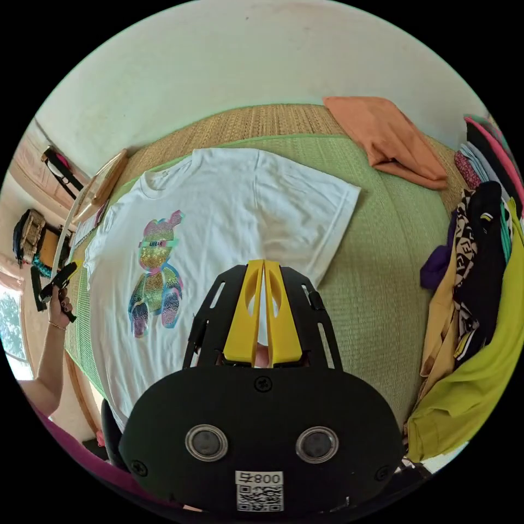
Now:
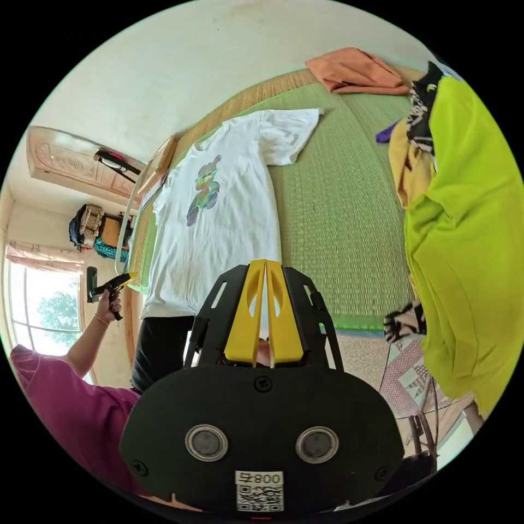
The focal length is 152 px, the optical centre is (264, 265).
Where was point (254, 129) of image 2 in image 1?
[243, 179]
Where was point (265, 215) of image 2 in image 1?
hidden
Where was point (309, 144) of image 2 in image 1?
[342, 257]
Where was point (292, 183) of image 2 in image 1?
hidden
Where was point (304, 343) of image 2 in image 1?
on the gripper
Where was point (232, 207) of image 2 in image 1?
hidden
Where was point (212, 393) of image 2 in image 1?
on the gripper
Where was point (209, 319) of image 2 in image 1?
on the gripper
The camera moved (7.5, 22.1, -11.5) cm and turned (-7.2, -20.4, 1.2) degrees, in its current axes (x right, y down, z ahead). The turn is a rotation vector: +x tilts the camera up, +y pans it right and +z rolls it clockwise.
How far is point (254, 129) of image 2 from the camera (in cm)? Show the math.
In image 1: (243, 179)
Lens distortion: too large to triangulate
Estimated depth ≈ 34.9 cm
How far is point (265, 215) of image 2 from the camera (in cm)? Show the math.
In image 1: hidden, so can't triangulate
Estimated depth ≈ 27.8 cm
